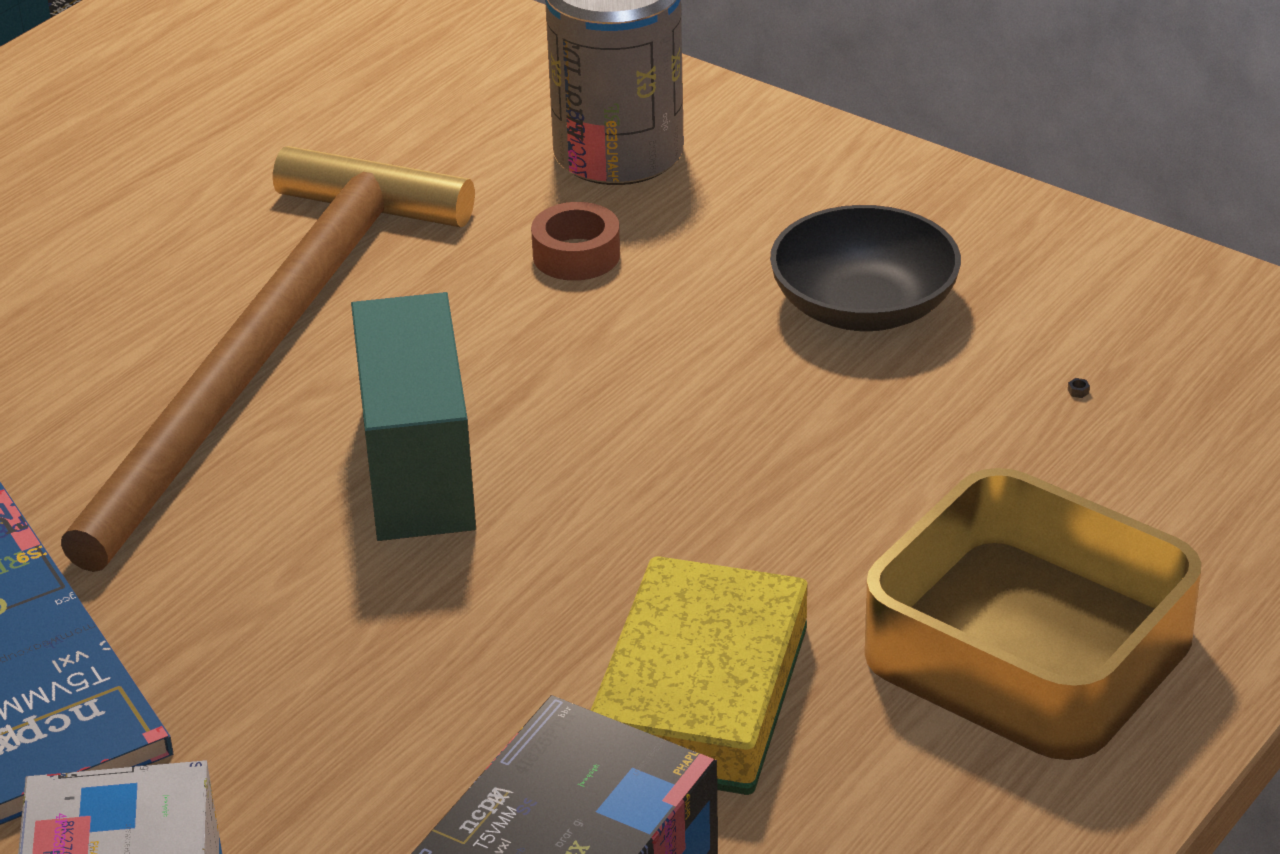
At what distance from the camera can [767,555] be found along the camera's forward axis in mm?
1324

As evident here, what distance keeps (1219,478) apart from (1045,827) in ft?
0.832

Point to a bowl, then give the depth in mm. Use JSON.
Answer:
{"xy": [865, 266], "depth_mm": 1502}

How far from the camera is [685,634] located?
1237 millimetres

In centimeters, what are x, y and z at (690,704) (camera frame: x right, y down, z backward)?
(2.1, 11.8, -120.2)

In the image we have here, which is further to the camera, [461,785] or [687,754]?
[461,785]

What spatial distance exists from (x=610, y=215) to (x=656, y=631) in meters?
0.347

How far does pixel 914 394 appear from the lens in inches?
55.87

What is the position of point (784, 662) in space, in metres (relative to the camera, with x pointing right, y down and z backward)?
(0.063, 0.103, -1.231)

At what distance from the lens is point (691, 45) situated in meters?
2.052

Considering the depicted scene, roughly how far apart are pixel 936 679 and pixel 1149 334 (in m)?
0.303

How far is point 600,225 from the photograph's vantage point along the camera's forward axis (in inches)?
59.96

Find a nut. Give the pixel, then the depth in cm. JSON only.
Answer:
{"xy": [1078, 387], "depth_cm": 142.0}

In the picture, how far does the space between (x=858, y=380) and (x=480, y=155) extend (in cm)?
29.8

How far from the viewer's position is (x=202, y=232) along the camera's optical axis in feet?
5.090

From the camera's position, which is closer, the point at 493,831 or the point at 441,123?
the point at 493,831

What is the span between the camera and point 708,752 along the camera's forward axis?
119.0 centimetres

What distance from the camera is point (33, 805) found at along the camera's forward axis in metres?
1.109

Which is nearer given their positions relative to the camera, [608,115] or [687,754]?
[687,754]
